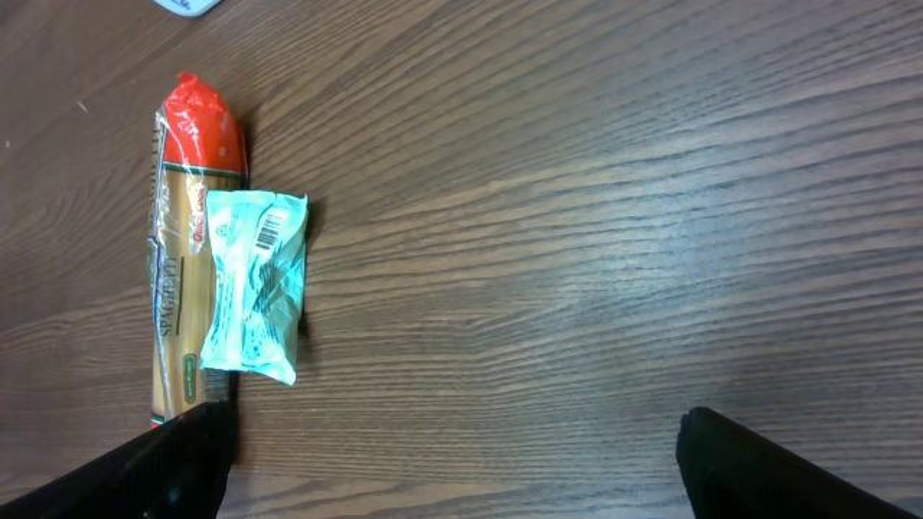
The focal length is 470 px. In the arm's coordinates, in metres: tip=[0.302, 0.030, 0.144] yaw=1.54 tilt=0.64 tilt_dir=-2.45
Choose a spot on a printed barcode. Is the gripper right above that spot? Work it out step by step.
Printed barcode: at (267, 237)
Where the gripper would land: (594, 339)
Gap right in the image ≈ -0.200 m
Gap up in the image ≈ 0.055 m
Image right, in the arm's axes = (cos(yaw), sin(yaw)) = (cos(1.54), sin(1.54)) = (0.031, 1.000)
Image up, in the arm's axes = (-sin(yaw), cos(yaw)) = (-1.000, 0.031)
Move = gap right × image right + gap up × image up = -0.200 × (0.031, 1.000) + 0.055 × (-1.000, 0.031) = (-0.061, -0.198) m
New position = tip + move = (0.302, 0.030) + (-0.061, -0.198) = (0.241, -0.168) m
Length of the move = √((-0.061)² + (-0.198)²) = 0.207 m
Lined up (within 0.02 m)? 0.207 ≥ 0.02, so no
